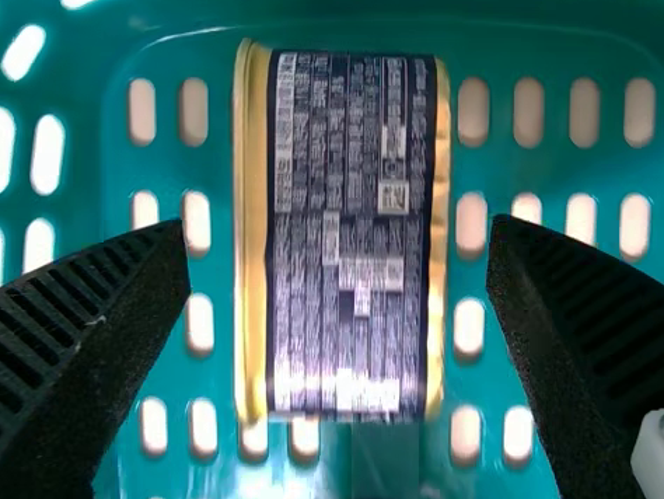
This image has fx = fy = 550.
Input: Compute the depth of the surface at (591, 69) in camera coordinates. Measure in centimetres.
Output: 16.9 cm
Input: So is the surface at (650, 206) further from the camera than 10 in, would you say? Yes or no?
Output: no
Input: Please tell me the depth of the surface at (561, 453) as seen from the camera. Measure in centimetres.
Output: 8.9 cm
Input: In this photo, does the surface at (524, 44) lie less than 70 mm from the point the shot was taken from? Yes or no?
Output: no
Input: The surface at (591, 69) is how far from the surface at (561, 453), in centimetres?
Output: 13.0 cm
